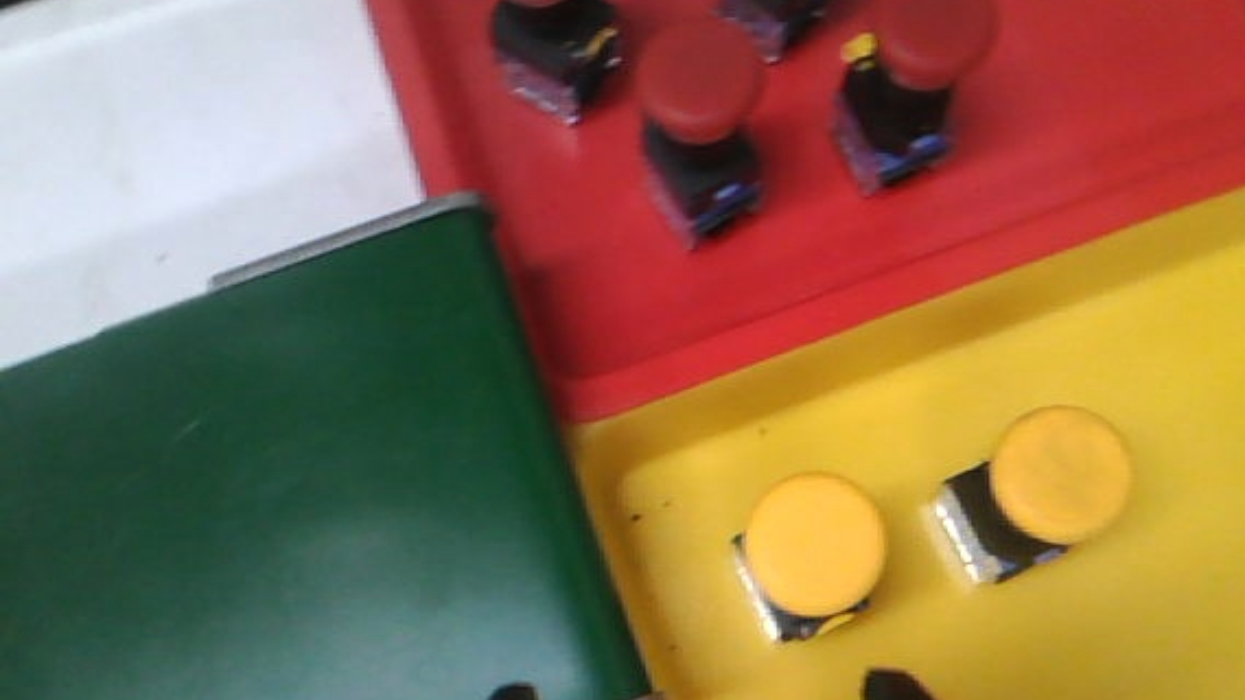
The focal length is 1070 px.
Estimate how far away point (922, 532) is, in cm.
36.0
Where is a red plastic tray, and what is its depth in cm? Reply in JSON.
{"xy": [1134, 90], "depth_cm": 40.1}
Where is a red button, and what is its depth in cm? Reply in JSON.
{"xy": [703, 68], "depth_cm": 31.7}
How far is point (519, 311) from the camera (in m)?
0.313
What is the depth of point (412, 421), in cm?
29.8
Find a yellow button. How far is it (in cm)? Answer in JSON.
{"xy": [1062, 467], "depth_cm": 28.8}
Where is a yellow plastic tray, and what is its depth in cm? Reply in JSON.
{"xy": [1184, 681], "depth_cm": 34.9}
